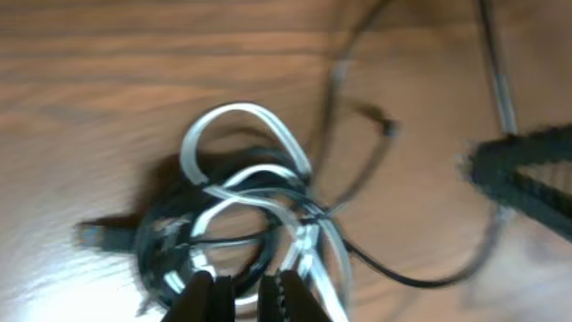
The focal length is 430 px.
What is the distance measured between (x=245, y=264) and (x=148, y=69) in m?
0.14

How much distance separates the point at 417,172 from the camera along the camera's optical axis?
33.9 centimetres

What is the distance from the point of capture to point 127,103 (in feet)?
0.77

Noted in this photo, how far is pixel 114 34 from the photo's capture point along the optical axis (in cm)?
22.6

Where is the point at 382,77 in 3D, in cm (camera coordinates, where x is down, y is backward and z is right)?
(-6.1, -31.6, 6.9)

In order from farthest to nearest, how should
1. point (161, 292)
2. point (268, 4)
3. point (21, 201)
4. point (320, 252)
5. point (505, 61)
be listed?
point (505, 61)
point (320, 252)
point (268, 4)
point (161, 292)
point (21, 201)

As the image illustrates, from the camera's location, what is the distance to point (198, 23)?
0.814 feet

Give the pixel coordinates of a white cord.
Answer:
(244,108)

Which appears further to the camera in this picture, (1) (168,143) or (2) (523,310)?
(2) (523,310)

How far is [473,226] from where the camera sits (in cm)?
37.4

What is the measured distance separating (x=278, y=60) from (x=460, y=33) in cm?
16.4

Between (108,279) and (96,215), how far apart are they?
0.04 meters

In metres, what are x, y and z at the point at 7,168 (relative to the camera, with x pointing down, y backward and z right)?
(0.004, -0.208, -0.144)

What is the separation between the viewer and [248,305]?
276 millimetres

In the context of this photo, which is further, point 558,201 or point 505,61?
point 505,61

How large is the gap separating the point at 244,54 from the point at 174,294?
148mm

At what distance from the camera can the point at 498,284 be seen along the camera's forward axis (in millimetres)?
396

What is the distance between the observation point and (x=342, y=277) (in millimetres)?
315
